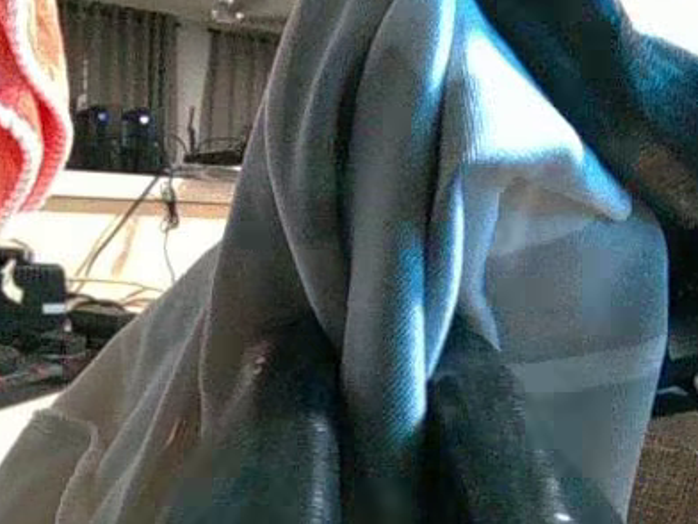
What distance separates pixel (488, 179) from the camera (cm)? Pixel (488, 179) is at a depth of 8 cm.
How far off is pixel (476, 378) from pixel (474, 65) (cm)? The actual distance between pixel (474, 65) and pixel (476, 378) is close to 3 cm.
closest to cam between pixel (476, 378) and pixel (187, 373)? Between pixel (476, 378) and pixel (187, 373), the one more in the foreground is pixel (476, 378).
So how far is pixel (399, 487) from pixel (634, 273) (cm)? The real-world distance between pixel (399, 487) and pixel (634, 273) is approximately 5 cm.
